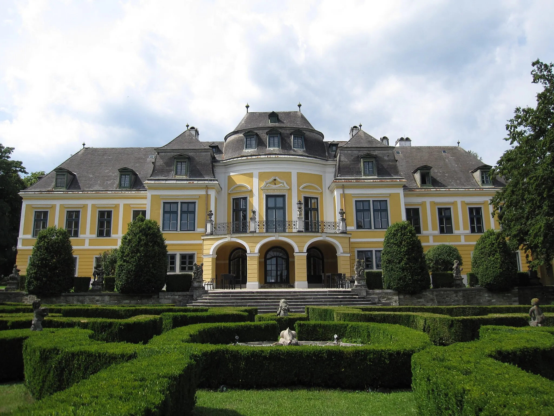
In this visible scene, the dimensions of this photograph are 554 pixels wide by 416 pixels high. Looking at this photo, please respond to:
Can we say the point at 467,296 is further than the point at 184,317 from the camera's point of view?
Yes

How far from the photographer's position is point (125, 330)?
37.9 ft

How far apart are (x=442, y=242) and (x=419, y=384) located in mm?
26938

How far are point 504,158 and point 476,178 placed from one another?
29.9 feet

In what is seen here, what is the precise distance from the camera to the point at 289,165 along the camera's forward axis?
29125 millimetres

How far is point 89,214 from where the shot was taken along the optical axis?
30359mm

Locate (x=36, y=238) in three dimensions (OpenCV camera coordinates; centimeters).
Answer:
(-1555, 199, 2680)

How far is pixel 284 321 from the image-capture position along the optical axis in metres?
14.0

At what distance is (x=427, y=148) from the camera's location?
35906 millimetres

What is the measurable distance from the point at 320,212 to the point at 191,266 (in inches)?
387

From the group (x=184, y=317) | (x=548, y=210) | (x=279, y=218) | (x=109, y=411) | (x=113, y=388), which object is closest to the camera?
(x=109, y=411)

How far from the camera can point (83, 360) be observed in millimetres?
6766

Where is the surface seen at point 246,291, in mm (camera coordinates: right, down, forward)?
(-1661, 4485, 22406)

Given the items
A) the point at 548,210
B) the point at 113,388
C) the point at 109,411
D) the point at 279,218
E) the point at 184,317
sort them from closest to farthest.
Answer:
the point at 109,411 < the point at 113,388 < the point at 184,317 < the point at 548,210 < the point at 279,218

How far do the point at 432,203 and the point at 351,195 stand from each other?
22.9 ft

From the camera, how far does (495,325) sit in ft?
39.9

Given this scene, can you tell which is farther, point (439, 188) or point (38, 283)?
point (439, 188)

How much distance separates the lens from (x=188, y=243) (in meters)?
28.4

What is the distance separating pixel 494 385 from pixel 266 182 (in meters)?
24.6

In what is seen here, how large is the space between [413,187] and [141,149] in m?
22.6

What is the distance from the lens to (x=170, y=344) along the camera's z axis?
26.2 ft

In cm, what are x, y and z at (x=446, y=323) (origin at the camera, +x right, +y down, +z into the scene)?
(506, 344, 1234)

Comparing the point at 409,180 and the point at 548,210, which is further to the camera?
the point at 409,180
